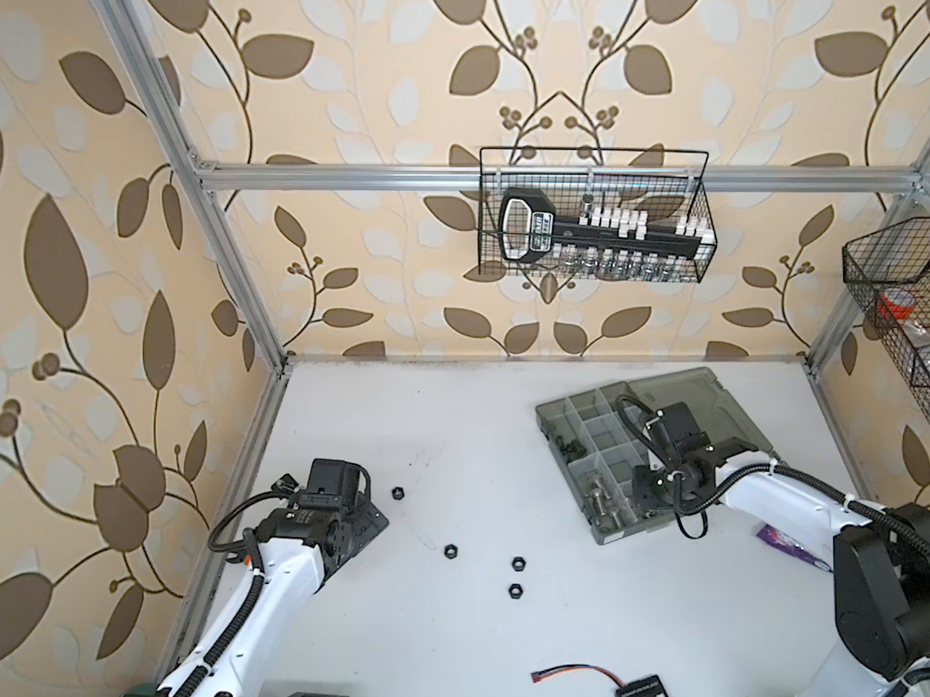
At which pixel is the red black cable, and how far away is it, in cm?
(543, 672), 82.9 cm
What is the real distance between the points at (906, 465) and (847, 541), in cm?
66.4
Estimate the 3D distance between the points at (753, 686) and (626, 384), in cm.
56.4
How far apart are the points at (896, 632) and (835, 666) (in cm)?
12.5
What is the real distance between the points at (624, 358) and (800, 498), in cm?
70.6
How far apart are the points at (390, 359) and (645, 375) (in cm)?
55.6
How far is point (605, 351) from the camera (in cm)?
125.1
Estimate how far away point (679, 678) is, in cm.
81.5
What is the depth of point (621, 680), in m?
0.82
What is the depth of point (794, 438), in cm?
108.6
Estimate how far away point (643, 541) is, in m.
0.95
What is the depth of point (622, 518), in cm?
97.0
